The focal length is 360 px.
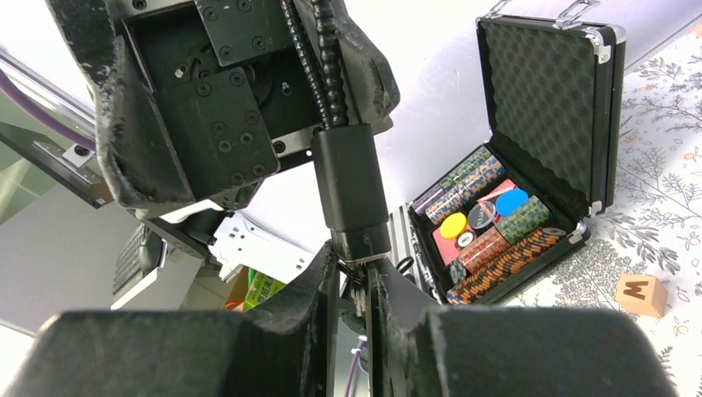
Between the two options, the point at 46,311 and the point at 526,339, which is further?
the point at 46,311

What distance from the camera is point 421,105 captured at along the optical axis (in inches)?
26.05

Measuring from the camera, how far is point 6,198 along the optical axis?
2.62 m

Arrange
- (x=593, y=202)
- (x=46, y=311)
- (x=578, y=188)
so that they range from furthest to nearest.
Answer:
(x=46, y=311) → (x=578, y=188) → (x=593, y=202)

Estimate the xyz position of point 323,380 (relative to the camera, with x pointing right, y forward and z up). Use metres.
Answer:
(-0.007, 0.078, -0.039)

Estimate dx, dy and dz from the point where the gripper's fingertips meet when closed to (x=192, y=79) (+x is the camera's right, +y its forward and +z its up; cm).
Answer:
(-6.8, 0.2, 7.0)

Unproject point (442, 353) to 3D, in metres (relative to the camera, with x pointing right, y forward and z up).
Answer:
(0.008, 0.033, -0.014)

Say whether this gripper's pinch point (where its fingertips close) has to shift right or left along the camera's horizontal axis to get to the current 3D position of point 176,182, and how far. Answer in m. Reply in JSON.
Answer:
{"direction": "left", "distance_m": 0.064}

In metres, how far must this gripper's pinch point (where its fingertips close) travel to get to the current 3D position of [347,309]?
0.37

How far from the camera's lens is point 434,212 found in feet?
2.13

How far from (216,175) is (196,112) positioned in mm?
28

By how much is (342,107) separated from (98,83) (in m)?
0.07

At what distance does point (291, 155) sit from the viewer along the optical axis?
0.17 m

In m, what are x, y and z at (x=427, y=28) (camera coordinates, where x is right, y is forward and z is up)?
(0.121, 0.587, 0.287)

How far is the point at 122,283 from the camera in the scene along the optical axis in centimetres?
84.8

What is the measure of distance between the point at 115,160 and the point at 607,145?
1.400 feet

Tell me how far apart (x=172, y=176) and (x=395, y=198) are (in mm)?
676

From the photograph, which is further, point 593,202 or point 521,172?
point 521,172

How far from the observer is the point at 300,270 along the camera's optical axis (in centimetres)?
53.3

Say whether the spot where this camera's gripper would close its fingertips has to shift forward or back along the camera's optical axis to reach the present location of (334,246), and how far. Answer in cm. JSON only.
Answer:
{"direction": "back", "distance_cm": 2.3}

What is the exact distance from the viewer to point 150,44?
6.15 inches

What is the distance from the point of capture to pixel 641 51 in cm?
56.9

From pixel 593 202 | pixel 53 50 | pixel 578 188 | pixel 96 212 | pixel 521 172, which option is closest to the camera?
pixel 593 202

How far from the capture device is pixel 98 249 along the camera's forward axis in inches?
82.49

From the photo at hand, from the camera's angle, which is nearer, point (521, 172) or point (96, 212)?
point (521, 172)

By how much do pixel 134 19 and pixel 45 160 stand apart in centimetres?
60.1

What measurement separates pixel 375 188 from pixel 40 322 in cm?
231.4
